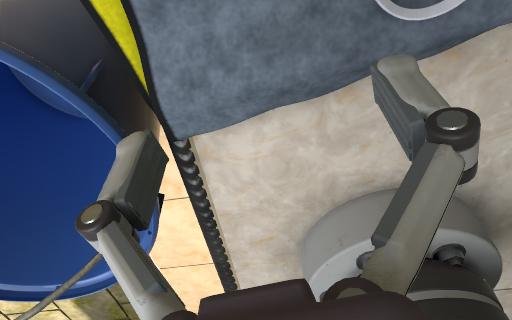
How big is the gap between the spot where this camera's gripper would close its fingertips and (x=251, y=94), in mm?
102

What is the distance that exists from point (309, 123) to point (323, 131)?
13 mm

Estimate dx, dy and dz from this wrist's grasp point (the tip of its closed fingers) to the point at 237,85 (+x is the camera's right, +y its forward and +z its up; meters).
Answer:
(-0.013, 0.094, 0.032)

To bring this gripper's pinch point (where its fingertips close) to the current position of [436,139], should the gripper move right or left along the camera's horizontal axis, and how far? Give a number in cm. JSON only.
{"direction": "right", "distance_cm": 4.1}

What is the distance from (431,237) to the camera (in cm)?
7.6

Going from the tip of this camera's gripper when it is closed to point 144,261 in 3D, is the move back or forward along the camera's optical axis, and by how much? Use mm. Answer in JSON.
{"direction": "back", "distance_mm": 40}

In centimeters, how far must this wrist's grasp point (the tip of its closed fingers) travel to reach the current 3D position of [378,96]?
4.0

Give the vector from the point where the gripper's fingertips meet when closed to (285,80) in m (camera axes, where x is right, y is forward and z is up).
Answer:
(0.016, 0.090, 0.034)

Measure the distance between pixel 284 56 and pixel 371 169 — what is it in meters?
0.133

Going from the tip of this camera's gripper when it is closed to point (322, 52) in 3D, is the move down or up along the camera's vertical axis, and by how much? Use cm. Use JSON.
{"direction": "up", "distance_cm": 4.7}

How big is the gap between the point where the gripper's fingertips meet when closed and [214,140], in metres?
0.150

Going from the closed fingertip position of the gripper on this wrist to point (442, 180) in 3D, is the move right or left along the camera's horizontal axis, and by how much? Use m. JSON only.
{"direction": "right", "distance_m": 0.039}

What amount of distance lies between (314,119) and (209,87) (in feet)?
0.268

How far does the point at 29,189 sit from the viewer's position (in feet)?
1.426

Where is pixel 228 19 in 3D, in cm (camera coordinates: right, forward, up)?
(-1.6, 21.2, 8.0)

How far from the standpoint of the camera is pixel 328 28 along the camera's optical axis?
0.205m

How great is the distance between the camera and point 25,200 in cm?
42.5

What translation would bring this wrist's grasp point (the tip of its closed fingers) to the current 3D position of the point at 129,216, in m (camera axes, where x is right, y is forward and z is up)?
(-0.040, -0.015, -0.030)

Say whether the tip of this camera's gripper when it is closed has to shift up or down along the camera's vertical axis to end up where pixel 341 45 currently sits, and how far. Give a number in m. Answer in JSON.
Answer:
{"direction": "up", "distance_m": 0.050}

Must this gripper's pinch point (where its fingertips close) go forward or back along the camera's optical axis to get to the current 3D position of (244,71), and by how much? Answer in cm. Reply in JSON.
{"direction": "forward", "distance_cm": 8.9}
